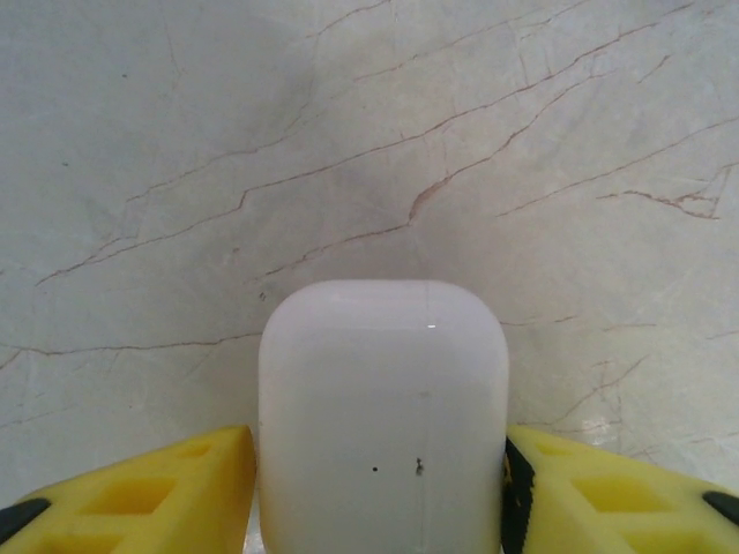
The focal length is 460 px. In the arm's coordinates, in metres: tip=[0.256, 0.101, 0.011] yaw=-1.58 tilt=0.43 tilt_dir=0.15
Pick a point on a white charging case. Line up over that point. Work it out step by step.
White charging case: at (381, 394)
Going straight down, the gripper lands at: (371, 449)
Error right in the picture ≈ 0.003 m
Error up in the picture ≈ 0.016 m
Picture right, in the arm's axes = (cos(yaw), sin(yaw)) = (cos(-1.58), sin(-1.58)) = (-0.009, -1.000)
Picture up, in the arm's axes = (-sin(yaw), cos(yaw)) = (1.000, -0.009)
Move = error right · picture right + error up · picture up = 0.003 · (-0.009, -1.000) + 0.016 · (1.000, -0.009) = (0.016, -0.003) m
Goal = tip + move = (0.256, 0.101) + (0.016, -0.003) = (0.272, 0.098) m
Length of the move = √(0.016² + (-0.003)²) = 0.016 m
Lined up already (within 0.02 m)? 0.016 < 0.02, so yes
